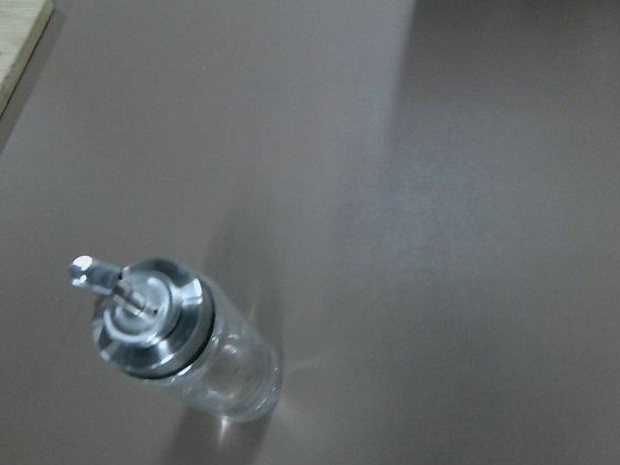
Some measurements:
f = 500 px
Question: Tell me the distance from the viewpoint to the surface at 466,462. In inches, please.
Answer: 12.9 inches from the camera.

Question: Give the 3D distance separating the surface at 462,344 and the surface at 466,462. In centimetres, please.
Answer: Estimated: 7.7 centimetres.

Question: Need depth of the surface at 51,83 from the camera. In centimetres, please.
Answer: That's 52.1 centimetres.

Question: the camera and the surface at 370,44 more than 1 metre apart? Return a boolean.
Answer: false

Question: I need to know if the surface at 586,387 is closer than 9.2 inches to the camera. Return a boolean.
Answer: false

